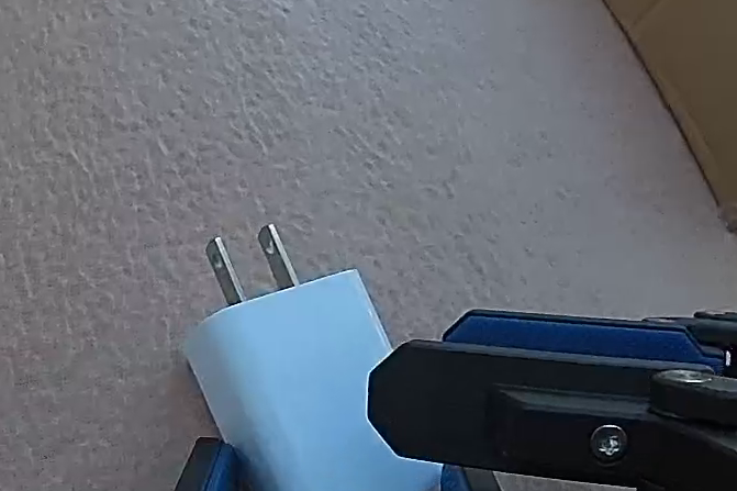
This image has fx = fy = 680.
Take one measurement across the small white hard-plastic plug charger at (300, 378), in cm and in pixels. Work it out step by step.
Physical size ≈ 3.7 cm
Edge pixels: (214, 418), (388, 339)
Size in pixels = √((388 - 214)² + (418 - 339)²) = 191 px
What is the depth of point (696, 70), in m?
0.246
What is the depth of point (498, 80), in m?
0.217
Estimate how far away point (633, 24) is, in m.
0.268
